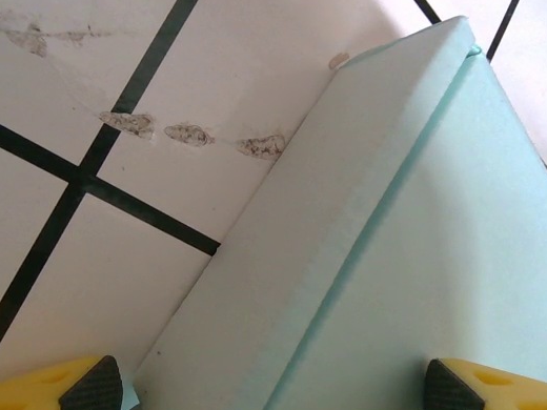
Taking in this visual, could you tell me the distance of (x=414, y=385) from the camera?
9.1 cm

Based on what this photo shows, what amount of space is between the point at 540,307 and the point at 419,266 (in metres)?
0.053

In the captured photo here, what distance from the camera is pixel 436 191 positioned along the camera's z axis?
0.282 ft

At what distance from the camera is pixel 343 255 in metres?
0.074

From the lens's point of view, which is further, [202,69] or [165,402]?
[202,69]

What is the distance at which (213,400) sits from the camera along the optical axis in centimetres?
6.8

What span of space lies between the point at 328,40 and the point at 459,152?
52mm

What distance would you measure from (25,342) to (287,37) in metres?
0.096

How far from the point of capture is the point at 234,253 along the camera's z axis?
9.7cm

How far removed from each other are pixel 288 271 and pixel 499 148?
5.8cm

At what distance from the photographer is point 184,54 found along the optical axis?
0.319ft

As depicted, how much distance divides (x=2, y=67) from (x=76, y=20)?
0.056 feet

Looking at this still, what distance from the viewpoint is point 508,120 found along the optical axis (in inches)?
3.79

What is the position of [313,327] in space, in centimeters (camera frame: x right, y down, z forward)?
(0.7, 2.2, 7.3)

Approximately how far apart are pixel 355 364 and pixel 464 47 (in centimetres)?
6.7

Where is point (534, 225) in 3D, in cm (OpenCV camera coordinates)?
(6.7, 0.5, 10.7)

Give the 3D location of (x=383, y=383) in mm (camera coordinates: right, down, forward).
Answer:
(23, 37, 85)

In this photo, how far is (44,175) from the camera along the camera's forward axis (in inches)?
3.31

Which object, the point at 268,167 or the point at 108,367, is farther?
the point at 268,167

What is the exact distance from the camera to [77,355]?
0.296 feet
